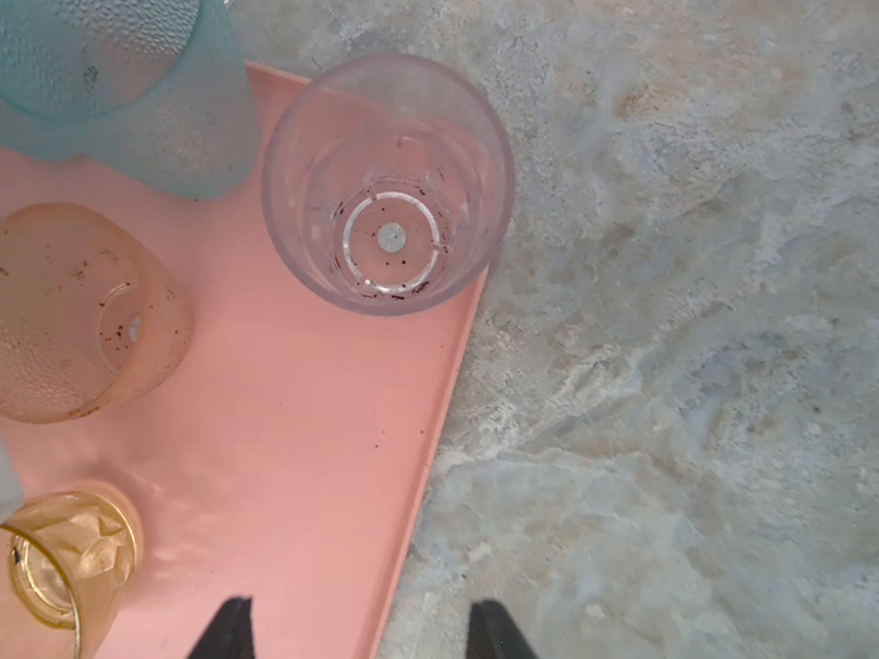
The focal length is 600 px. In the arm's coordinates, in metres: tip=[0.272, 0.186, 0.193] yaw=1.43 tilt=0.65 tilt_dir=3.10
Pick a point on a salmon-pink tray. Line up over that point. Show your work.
Salmon-pink tray: at (274, 455)
Where the gripper would land: (387, 486)
Error right in the picture ~ -0.052 m
Error up in the picture ~ 0.013 m
Picture right, in the arm's axes = (cos(yaw), sin(yaw)) = (cos(1.43), sin(1.43)) = (0.140, 0.990)
Picture up, in the arm's axes = (-sin(yaw), cos(yaw)) = (-0.990, 0.140)
Move = error right * picture right + error up * picture up = -0.052 * (0.140, 0.990) + 0.013 * (-0.990, 0.140) = (-0.020, -0.050) m
Goal = tip + move = (0.272, 0.186) + (-0.020, -0.050) = (0.252, 0.136) m
Length of the move = sqrt((-0.020)**2 + (-0.050)**2) = 0.054 m
Lined up already (within 0.02 m)? 0.054 >= 0.02, so no
